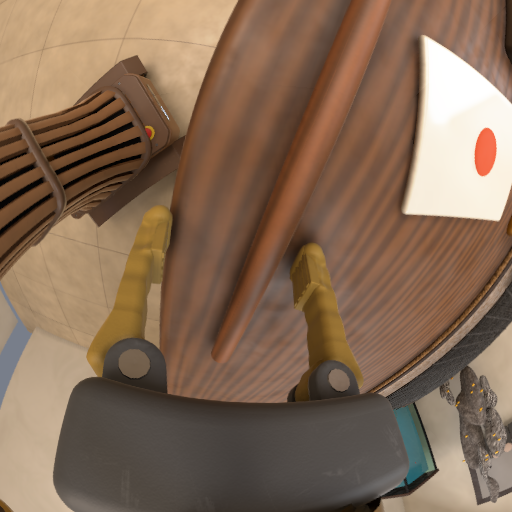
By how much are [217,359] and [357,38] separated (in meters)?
0.251

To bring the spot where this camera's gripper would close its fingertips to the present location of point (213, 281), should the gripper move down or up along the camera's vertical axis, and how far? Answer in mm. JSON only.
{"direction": "down", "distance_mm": 26}

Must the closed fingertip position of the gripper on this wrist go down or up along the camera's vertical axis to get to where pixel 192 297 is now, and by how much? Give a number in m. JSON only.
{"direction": "down", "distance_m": 0.040}

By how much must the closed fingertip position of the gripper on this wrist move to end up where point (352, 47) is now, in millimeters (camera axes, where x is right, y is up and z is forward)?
(56, 86, -77)

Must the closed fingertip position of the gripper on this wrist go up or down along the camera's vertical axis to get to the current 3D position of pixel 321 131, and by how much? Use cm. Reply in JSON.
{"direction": "up", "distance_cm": 4.8}

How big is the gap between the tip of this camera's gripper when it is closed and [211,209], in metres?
0.026

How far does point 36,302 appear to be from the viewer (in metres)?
1.164

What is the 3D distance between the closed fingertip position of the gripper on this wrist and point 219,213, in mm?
22

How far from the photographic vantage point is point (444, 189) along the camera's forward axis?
0.113 m

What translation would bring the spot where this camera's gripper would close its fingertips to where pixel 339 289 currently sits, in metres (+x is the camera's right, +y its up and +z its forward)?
(0.083, -0.035, 0.037)

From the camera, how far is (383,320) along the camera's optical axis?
0.212 m

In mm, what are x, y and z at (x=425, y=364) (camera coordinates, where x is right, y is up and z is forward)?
(372, -238, 334)

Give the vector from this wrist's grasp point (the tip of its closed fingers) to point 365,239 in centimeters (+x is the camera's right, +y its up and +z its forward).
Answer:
(9.2, 0.5, 0.9)

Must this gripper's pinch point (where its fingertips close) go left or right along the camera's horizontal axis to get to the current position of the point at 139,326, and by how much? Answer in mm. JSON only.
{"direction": "left", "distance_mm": 25}

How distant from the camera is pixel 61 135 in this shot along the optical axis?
11.49 inches

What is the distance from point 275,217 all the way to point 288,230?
1.0 cm

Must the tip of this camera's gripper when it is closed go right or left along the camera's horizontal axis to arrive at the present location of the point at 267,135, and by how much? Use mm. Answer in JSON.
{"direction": "right", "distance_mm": 19}

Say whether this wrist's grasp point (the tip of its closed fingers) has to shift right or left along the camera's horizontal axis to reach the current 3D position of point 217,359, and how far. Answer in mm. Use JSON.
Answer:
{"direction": "left", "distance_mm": 24}

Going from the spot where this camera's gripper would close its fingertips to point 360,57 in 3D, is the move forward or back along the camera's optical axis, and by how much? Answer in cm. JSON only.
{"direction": "back", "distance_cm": 7.4}
